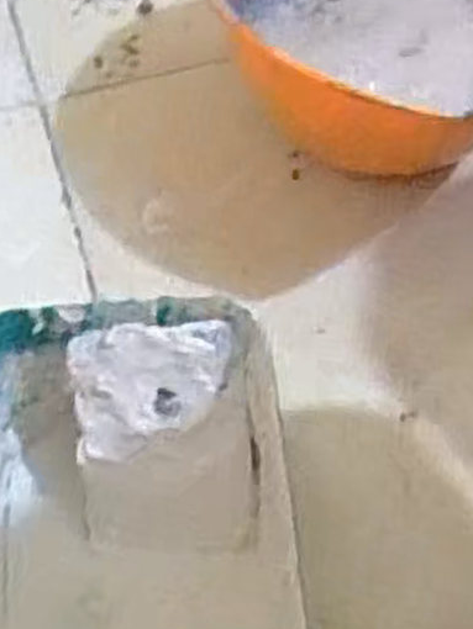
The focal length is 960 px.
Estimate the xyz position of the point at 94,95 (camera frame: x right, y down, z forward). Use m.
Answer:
(-0.096, -0.148, 0.645)

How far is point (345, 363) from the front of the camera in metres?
0.52

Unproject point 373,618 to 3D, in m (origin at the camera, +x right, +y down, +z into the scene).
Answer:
(0.062, 0.137, 0.449)

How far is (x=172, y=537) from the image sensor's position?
1.492ft

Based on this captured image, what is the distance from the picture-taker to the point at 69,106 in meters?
0.64

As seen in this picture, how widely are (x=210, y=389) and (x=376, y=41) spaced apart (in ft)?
0.86

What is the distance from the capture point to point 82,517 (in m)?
0.45

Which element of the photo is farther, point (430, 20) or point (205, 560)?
point (430, 20)

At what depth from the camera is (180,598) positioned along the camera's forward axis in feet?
1.47

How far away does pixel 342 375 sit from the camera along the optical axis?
0.52m

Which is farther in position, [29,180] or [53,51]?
[53,51]

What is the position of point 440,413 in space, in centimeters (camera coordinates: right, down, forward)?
(10.6, 5.2, 50.6)

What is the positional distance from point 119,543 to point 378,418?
0.15 m

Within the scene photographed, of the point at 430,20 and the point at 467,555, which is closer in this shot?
the point at 467,555

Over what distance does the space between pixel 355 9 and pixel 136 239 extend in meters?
0.20

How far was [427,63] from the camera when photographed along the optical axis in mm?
573

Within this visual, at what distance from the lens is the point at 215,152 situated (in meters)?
0.61

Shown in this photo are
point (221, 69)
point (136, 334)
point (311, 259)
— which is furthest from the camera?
point (221, 69)

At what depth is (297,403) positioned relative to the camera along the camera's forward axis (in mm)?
507

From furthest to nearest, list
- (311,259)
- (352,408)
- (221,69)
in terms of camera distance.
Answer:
(221,69) → (311,259) → (352,408)

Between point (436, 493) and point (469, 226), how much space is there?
0.573 feet

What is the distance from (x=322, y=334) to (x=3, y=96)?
28.1cm

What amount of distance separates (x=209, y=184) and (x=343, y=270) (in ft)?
0.35
